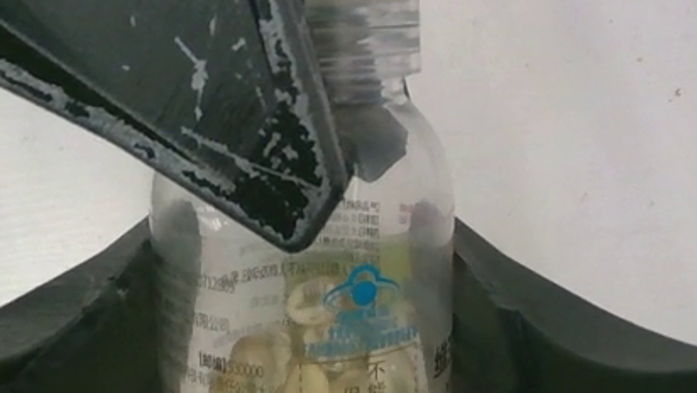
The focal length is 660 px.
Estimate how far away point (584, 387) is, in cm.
6.0
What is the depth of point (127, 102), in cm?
8.2
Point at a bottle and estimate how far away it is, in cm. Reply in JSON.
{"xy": [303, 361], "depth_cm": 9.1}
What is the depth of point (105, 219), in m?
0.334
